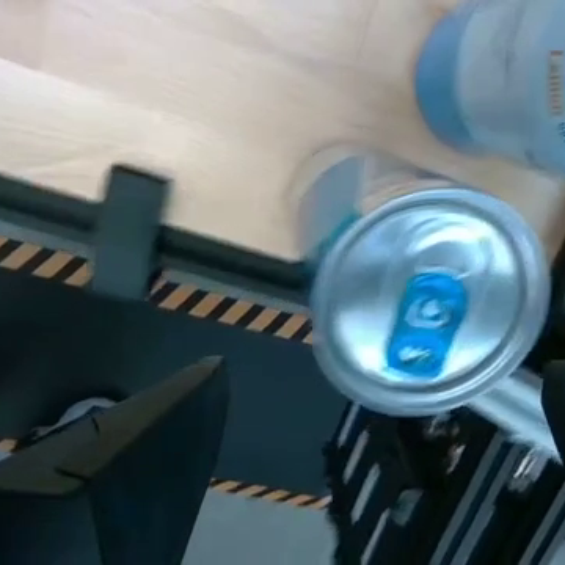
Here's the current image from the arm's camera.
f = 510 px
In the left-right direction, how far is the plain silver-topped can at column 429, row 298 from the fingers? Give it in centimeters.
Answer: right 0.9 centimeters
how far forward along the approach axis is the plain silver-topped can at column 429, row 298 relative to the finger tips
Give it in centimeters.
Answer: 0.9 centimeters
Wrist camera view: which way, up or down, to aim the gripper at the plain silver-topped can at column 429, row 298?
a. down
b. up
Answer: b.
